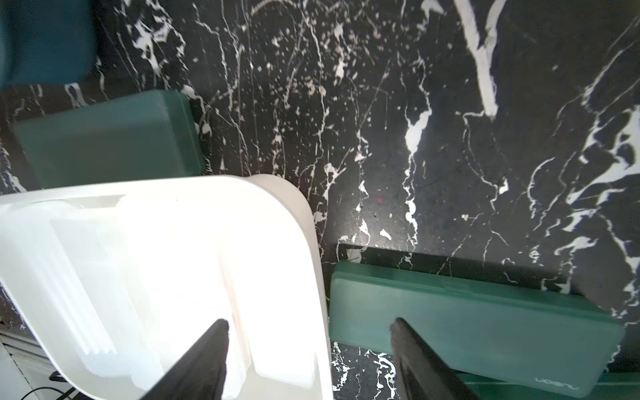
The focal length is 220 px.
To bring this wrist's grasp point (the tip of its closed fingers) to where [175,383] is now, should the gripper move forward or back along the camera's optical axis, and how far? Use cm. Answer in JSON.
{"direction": "back", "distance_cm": 3.3}

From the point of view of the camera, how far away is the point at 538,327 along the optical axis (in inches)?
6.32

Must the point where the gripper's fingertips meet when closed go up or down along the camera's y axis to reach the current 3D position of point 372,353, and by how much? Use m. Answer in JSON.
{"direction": "down", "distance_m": 0.099}

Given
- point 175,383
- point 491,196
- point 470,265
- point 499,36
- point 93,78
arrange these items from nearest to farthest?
1. point 175,383
2. point 499,36
3. point 491,196
4. point 470,265
5. point 93,78

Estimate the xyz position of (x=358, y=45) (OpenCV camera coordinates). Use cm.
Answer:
(3.3, -10.1, 15.5)

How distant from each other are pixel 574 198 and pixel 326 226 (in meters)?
0.174

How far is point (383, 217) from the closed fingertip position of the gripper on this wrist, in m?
0.118

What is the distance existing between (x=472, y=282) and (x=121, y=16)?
35.6cm

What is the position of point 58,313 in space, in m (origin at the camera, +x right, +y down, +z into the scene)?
(-0.289, 0.119, 0.256)

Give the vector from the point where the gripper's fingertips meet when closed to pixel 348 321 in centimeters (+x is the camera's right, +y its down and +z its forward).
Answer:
(3.4, 4.9, 10.5)

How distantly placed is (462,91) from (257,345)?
0.919 feet

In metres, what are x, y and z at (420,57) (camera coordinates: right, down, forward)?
(0.073, -0.090, 0.148)

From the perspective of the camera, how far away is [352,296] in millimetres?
191

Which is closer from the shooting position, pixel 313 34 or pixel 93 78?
pixel 313 34

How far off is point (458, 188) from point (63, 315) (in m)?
0.426

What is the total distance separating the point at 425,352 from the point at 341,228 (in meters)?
0.129

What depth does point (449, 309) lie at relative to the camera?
6.81 inches

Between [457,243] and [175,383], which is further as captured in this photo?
[457,243]

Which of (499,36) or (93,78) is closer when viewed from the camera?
(499,36)

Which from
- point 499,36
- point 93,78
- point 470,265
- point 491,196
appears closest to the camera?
point 499,36

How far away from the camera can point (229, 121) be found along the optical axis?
0.195m

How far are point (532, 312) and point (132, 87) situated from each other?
36.9 centimetres

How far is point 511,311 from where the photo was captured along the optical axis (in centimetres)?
16.2

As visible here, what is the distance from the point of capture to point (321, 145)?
0.599ft

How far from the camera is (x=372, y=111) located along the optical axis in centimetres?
16.6

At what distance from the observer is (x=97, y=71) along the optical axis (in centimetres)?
21.2

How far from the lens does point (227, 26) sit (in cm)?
17.2
